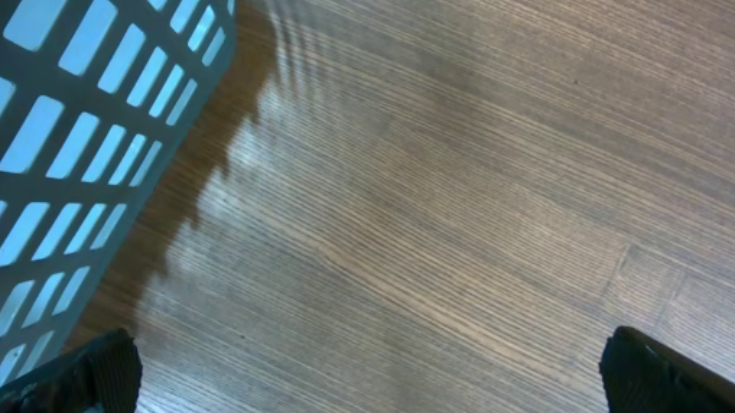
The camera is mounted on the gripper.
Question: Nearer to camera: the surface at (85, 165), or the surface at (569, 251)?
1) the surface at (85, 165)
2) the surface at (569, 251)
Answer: 1

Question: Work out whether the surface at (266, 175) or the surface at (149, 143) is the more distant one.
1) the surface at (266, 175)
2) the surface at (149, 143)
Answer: 1

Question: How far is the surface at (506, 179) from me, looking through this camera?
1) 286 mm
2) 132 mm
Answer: 1

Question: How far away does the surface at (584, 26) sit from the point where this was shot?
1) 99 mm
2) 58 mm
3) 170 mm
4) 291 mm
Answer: 4

